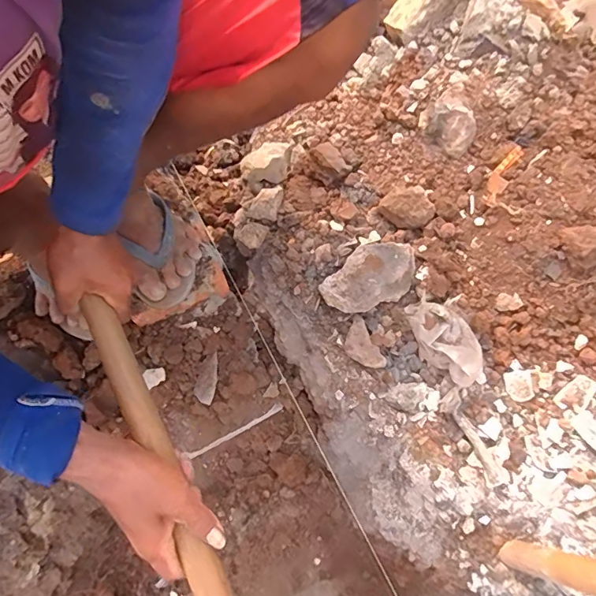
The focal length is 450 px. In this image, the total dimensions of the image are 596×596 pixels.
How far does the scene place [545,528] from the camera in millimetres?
583

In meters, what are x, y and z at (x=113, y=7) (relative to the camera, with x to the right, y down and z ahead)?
(-0.141, -0.222, 0.347)

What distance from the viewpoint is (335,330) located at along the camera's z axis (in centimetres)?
66.2

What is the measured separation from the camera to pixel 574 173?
25.09 inches

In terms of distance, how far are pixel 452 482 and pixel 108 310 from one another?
1.558 feet

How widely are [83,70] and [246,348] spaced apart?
1.575 ft

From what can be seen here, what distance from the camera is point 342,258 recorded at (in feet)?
2.239

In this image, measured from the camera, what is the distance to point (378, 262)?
2.141ft

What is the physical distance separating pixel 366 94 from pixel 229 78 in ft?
1.266

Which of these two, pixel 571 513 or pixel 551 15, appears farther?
pixel 551 15

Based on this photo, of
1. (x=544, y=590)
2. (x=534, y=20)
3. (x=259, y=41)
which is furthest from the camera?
(x=534, y=20)

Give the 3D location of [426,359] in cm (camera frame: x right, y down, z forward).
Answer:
(18.2, 8.7, 64.2)

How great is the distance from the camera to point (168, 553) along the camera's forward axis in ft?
1.388

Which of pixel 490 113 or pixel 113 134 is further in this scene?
pixel 490 113

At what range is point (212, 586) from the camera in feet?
1.431

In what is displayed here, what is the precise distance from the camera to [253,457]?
0.786m

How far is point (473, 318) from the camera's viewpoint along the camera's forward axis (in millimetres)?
629

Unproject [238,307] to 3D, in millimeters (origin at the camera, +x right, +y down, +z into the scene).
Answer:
(-102, 16, 778)

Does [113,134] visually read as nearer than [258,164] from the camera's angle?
Yes

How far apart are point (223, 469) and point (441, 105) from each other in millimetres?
683

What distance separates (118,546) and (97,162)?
64.8cm

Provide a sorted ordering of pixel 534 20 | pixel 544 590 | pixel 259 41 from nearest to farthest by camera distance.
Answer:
pixel 259 41, pixel 544 590, pixel 534 20

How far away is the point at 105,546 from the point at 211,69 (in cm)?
73.3
